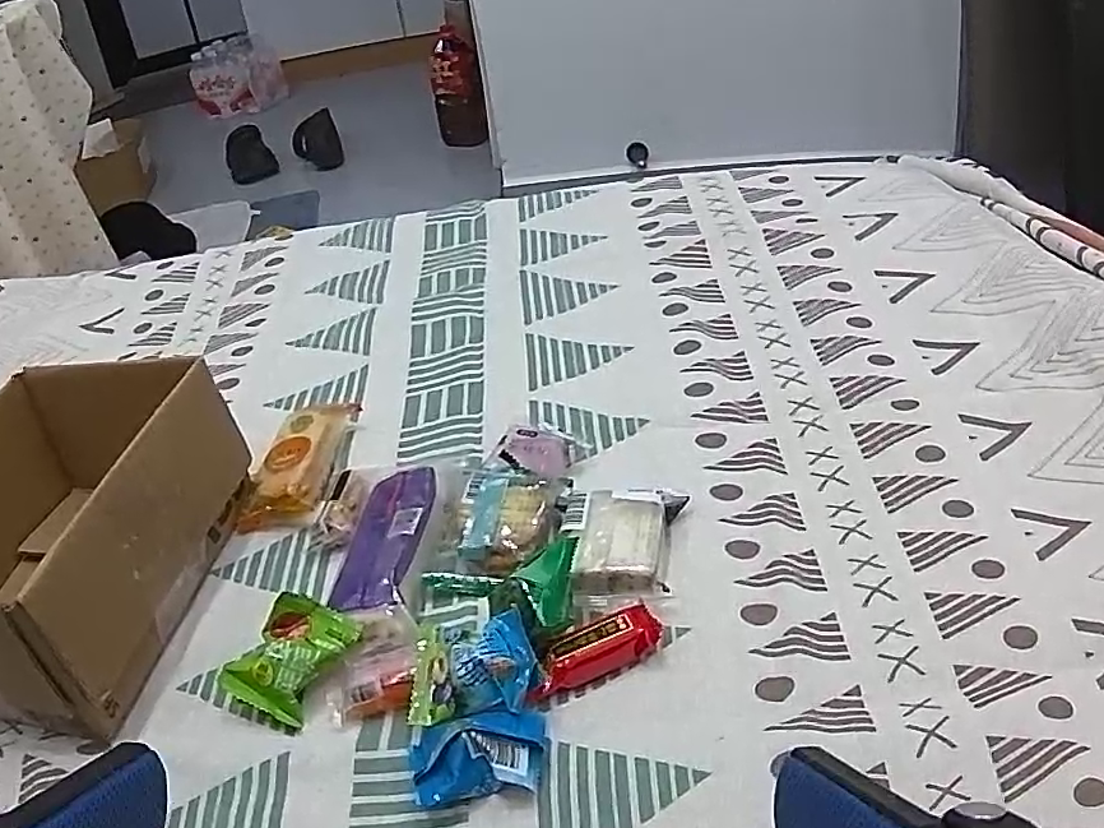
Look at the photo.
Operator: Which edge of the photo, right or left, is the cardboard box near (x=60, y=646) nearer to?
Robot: left
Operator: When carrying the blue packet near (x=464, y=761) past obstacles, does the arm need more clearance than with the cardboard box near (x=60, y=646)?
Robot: no
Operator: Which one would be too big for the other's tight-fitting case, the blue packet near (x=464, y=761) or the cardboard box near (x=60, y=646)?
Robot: the cardboard box
